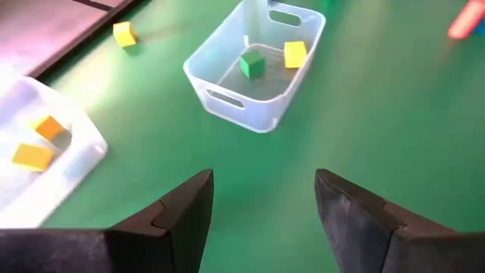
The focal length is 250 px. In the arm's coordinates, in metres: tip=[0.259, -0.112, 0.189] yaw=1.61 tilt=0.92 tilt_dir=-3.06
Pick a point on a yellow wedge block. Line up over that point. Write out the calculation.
Yellow wedge block: at (32, 156)
Going straight down, the gripper lands at: (262, 250)
Gap right in the picture ~ -0.317 m
Gap up in the picture ~ 0.119 m
Picture right, in the arm's axes = (cos(yaw), sin(yaw)) = (cos(1.61), sin(1.61)) = (-0.039, 0.999)
Picture up, in the arm's axes = (-sin(yaw), cos(yaw)) = (-0.999, -0.039)
Move = gap right * picture right + gap up * picture up = -0.317 * (-0.039, 0.999) + 0.119 * (-0.999, -0.039) = (-0.107, -0.321) m
Goal = tip + move = (0.259, -0.112) + (-0.107, -0.321) = (0.152, -0.433) m
Distance to move = sqrt((-0.107)**2 + (-0.321)**2) = 0.338 m
Lined up to begin with (within 0.02 m)? 0.338 >= 0.02, so no
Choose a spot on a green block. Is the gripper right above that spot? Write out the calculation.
Green block: at (251, 61)
Going straight down, the gripper lands at: (262, 250)
Gap right in the picture ~ -0.008 m
Gap up in the picture ~ 0.264 m
Picture right, in the arm's axes = (cos(yaw), sin(yaw)) = (cos(1.61), sin(1.61)) = (-0.039, 0.999)
Picture up, in the arm's axes = (-sin(yaw), cos(yaw)) = (-0.999, -0.039)
Move = gap right * picture right + gap up * picture up = -0.008 * (-0.039, 0.999) + 0.264 * (-0.999, -0.039) = (-0.263, -0.018) m
Goal = tip + move = (0.259, -0.112) + (-0.263, -0.018) = (-0.004, -0.130) m
Distance to move = sqrt((-0.263)**2 + (-0.018)**2) = 0.264 m
Lined up (within 0.02 m)? 0.264 >= 0.02, so no
